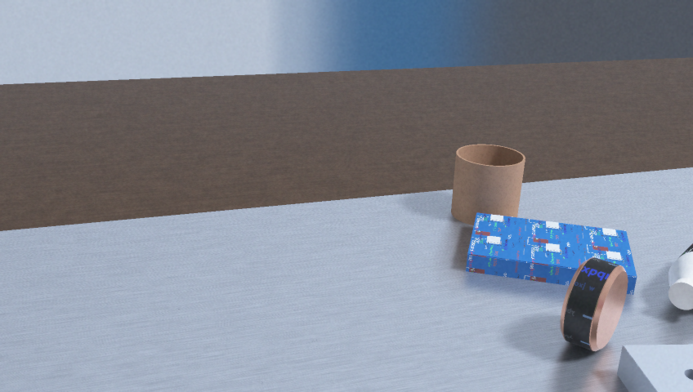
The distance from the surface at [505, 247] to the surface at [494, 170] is 11.8 cm.
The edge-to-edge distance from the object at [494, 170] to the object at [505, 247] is 0.7 cm.
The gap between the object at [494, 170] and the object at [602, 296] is 23.3 cm.
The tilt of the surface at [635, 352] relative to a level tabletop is 1°.
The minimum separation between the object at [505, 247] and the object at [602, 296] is 7.2 cm.
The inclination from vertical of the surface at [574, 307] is 17°.
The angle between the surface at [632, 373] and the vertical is 0°.
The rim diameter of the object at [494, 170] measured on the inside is 8.4 cm.
